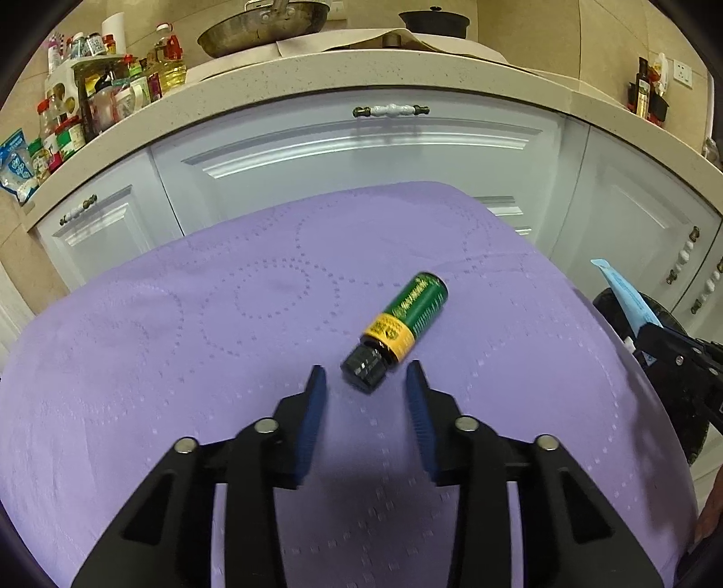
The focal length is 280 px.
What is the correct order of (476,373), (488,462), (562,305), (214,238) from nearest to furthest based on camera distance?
(488,462) < (476,373) < (562,305) < (214,238)

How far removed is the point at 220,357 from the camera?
0.153 m

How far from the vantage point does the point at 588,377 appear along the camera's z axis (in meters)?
0.124

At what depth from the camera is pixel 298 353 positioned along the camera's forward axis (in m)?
0.153

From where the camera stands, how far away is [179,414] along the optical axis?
0.125 meters

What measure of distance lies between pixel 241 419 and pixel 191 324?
0.295 ft

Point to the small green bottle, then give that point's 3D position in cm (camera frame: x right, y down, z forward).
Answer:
[401,326], at (1.8, 1.1, 13.4)

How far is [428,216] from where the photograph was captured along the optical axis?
243 mm

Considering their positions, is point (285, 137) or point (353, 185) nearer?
point (285, 137)

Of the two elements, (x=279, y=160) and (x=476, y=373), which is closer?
(x=476, y=373)

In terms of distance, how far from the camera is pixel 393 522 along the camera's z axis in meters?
0.091

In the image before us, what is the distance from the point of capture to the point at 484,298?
171mm

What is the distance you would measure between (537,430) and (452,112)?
467 mm

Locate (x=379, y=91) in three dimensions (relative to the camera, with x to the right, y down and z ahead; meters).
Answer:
(0.021, -0.319, 0.325)

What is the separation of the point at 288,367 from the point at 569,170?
678 millimetres

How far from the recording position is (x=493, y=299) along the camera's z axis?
17.1 centimetres

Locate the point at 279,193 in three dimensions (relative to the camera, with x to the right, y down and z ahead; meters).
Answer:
(-0.146, -0.186, 0.425)

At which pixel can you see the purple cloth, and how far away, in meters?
(180, 362), 0.150 meters

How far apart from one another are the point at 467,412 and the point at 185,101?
0.479 meters
